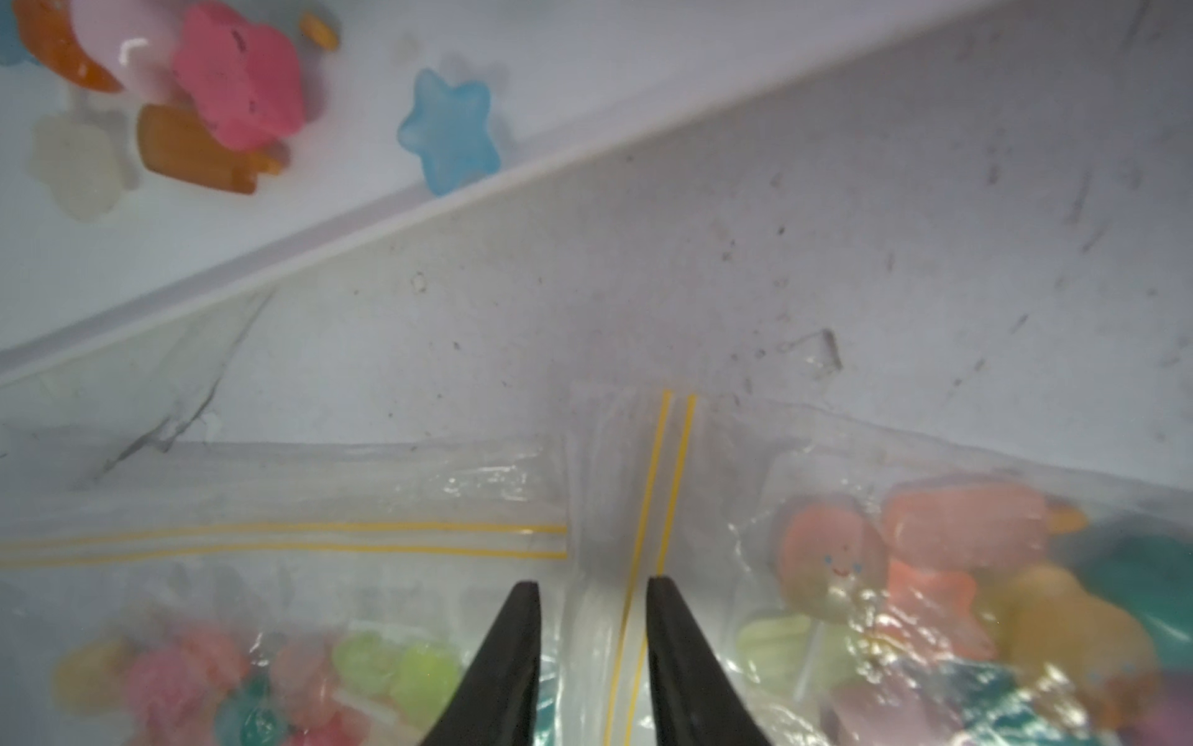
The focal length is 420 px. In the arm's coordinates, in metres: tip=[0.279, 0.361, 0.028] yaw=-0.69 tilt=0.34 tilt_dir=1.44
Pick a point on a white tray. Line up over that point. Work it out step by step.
White tray: pixel (598, 73)
Spot straight below the gripper: (599, 572)
Gap right in the picture ~ 0.000 m
Gap up in the picture ~ 0.104 m
Picture right, in the arm's axes = (cos(yaw), sin(yaw)) = (cos(-0.69), sin(-0.69)) = (0.771, -0.637)
Picture up, in the arm's axes = (-sin(yaw), cos(yaw)) = (0.637, 0.771)
Move = gap right * picture right + gap up * picture up = 0.000 * (0.771, -0.637) + 0.104 * (0.637, 0.771) = (0.066, 0.080) m
New position = tip + move = (0.279, 0.361) + (0.066, 0.080) = (0.345, 0.441) m
Distance to move = sqrt(0.066**2 + 0.080**2) = 0.104 m
Lined up already (within 0.02 m)? 0.104 >= 0.02, so no
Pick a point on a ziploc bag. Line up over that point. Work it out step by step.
Ziploc bag: pixel (267, 594)
Spot straight below the gripper: (599, 572)
Gap right in the picture ~ -0.095 m
Gap up in the picture ~ -0.016 m
Picture right, in the arm's axes = (cos(yaw), sin(yaw)) = (cos(-0.69), sin(-0.69)) = (0.771, -0.637)
Picture up, in the arm's axes = (-sin(yaw), cos(yaw)) = (0.637, 0.771)
Move = gap right * picture right + gap up * picture up = -0.095 * (0.771, -0.637) + (-0.016) * (0.637, 0.771) = (-0.083, 0.048) m
New position = tip + move = (0.279, 0.361) + (-0.083, 0.048) = (0.196, 0.409) m
Distance to move = sqrt((-0.083)**2 + 0.048**2) = 0.096 m
Lined up already (within 0.02 m)? 0.096 >= 0.02, so no
